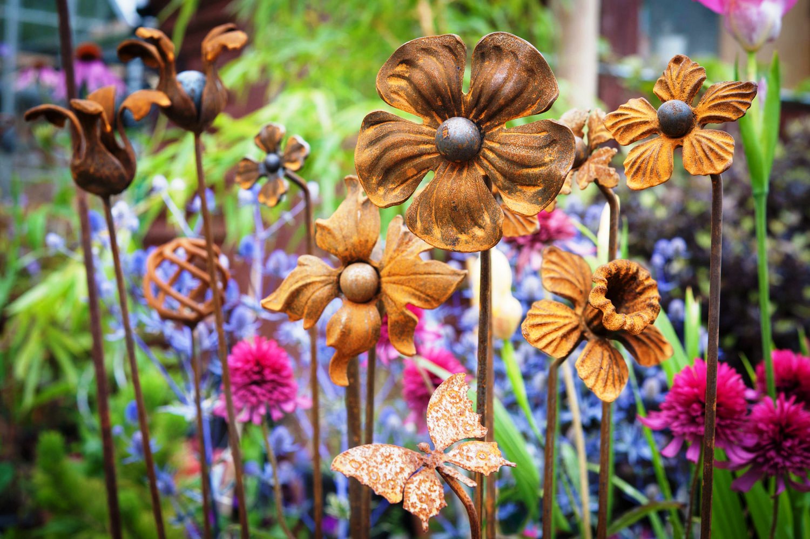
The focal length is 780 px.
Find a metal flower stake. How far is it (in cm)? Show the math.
Pixel: (199, 116)
Edges: (159, 32), (248, 534)
Size in the image = √((248 − 159)² + (534 − 32)²) = 510 px
Physical size ≈ 40.9 cm
Depth = focal length × physical size ÷ size in the image = 780 × 40.9 ÷ 510 = 62.6 cm
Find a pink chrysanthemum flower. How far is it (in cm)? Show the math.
Pixel: (693, 410)
Edges: (654, 430), (744, 384)
Size in the image = √((744 − 654)² + (430 − 384)²) = 101 px
Physical size ≈ 8.4 cm
Depth = focal length × physical size ÷ size in the image = 780 × 8.4 ÷ 101 = 64.9 cm
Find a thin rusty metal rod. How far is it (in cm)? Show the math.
Pixel: (220, 337)
Edges: (194, 133), (246, 538)
Size in the image = √((246 − 194)² + (538 − 133)²) = 408 px
Physical size ≈ 34.1 cm
Depth = focal length × physical size ÷ size in the image = 780 × 34.1 ÷ 408 = 65.2 cm
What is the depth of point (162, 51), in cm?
60.9
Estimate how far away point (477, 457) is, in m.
0.474
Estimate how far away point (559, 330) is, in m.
0.535
